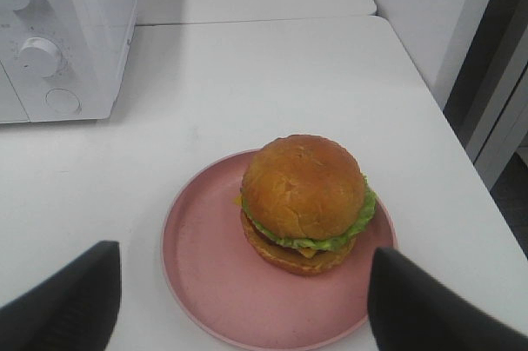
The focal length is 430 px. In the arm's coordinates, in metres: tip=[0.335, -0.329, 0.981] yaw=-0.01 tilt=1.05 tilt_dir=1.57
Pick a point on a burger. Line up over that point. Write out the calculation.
Burger: at (306, 200)
Spot straight below the gripper: below the picture
Error right in the picture: about 0.043 m
Error up in the picture: about 0.124 m
Picture right, in the arm's axes = (cos(yaw), sin(yaw)) = (cos(-0.01), sin(-0.01)) = (1.000, -0.010)
Picture up, in the arm's axes = (-sin(yaw), cos(yaw)) = (0.010, 1.000)
Move = error right * picture right + error up * picture up = 0.043 * (1.000, -0.010) + 0.124 * (0.010, 1.000) = (0.044, 0.124) m
Target = tip + move = (0.335, -0.329) + (0.044, 0.124) = (0.379, -0.205) m
Distance to move = sqrt(0.044^2 + 0.124^2) = 0.132 m
Already lined up (within 0.02 m)? 0.132 >= 0.02, so no
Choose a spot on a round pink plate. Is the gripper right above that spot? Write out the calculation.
Round pink plate: at (203, 274)
Spot straight below the gripper: below the picture
Error right in the picture: about -0.037 m
Error up in the picture: about 0.106 m
Picture right, in the arm's axes = (cos(yaw), sin(yaw)) = (cos(-0.01), sin(-0.01)) = (1.000, -0.010)
Picture up, in the arm's axes = (-sin(yaw), cos(yaw)) = (0.010, 1.000)
Move = error right * picture right + error up * picture up = -0.037 * (1.000, -0.010) + 0.106 * (0.010, 1.000) = (-0.036, 0.106) m
Target = tip + move = (0.335, -0.329) + (-0.036, 0.106) = (0.299, -0.223) m
Distance to move = sqrt((-0.036)^2 + 0.106^2) = 0.112 m
Lined up (within 0.02 m)? 0.112 >= 0.02, so no
